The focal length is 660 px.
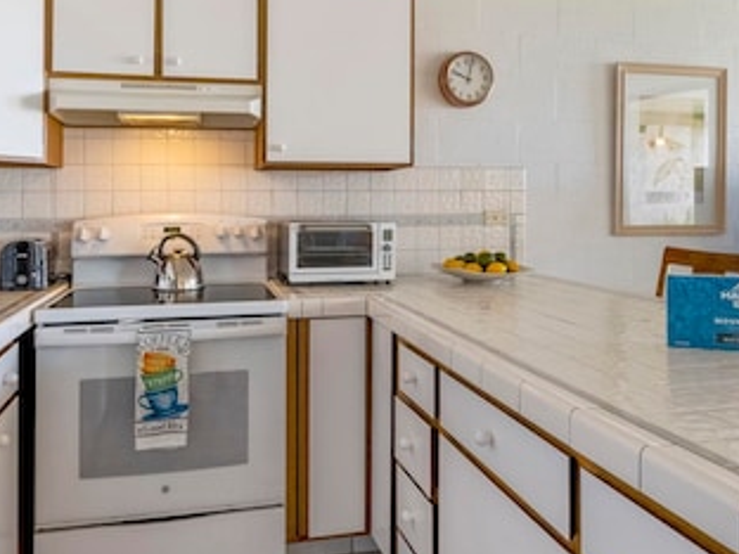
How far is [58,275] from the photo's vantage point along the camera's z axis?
253 centimetres

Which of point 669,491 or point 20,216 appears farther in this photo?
point 20,216

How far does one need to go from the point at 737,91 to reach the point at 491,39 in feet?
4.40

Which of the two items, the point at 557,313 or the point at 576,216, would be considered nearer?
the point at 557,313

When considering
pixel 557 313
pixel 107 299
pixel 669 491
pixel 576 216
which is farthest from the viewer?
pixel 576 216

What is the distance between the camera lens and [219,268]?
258cm

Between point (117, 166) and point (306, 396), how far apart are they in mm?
1222

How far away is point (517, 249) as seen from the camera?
3.11 meters

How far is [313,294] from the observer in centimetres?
229

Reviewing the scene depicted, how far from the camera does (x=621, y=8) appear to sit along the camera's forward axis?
3.20 metres

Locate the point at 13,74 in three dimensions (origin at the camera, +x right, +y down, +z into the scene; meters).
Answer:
(-1.19, -0.67, 2.10)

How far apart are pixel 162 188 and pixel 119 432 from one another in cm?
105

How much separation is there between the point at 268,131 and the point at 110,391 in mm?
1069

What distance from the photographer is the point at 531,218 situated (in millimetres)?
3148

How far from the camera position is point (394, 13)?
2.51 meters

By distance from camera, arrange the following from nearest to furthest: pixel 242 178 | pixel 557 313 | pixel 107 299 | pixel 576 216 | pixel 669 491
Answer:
pixel 669 491
pixel 557 313
pixel 107 299
pixel 242 178
pixel 576 216

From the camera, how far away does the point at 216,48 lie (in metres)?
2.32

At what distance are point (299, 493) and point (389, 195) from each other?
4.34 ft

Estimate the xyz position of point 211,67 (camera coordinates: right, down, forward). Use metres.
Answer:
(-0.57, -0.76, 2.32)

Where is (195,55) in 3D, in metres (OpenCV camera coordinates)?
(-0.63, -0.79, 2.30)

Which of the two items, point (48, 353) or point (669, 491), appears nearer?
point (669, 491)

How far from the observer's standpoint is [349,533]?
7.50 feet

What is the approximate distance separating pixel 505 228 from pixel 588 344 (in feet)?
5.68
